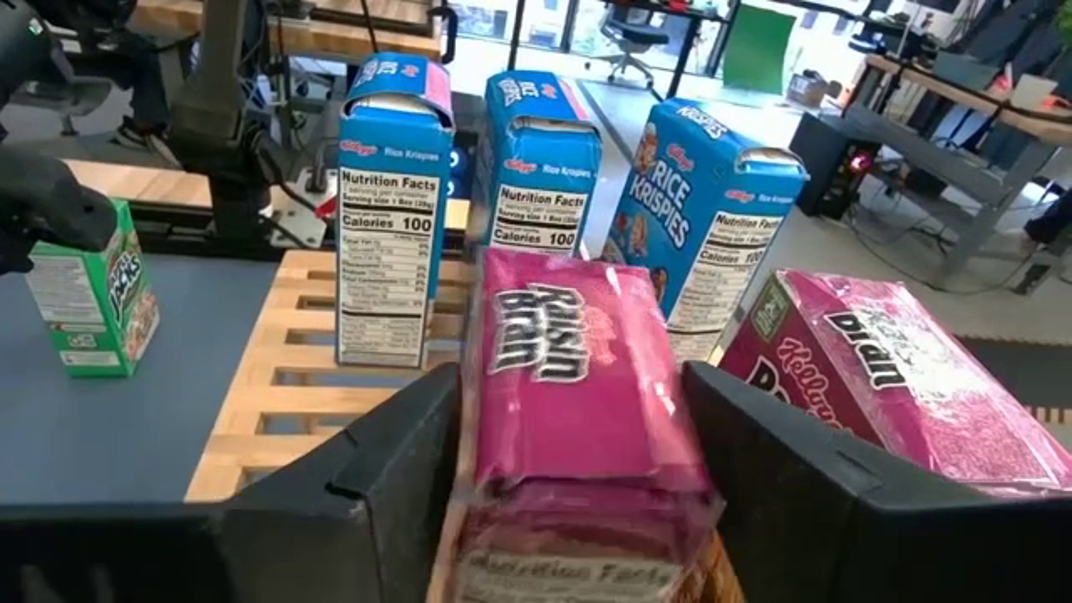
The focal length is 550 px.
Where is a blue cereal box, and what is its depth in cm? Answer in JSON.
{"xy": [396, 133], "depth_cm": 18.8}
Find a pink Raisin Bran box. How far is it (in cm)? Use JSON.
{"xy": [590, 520], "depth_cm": 8.1}
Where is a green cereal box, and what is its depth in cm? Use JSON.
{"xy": [94, 298], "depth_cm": 38.1}
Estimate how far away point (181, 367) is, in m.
0.449
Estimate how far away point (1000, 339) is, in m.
2.381
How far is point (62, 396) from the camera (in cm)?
40.7
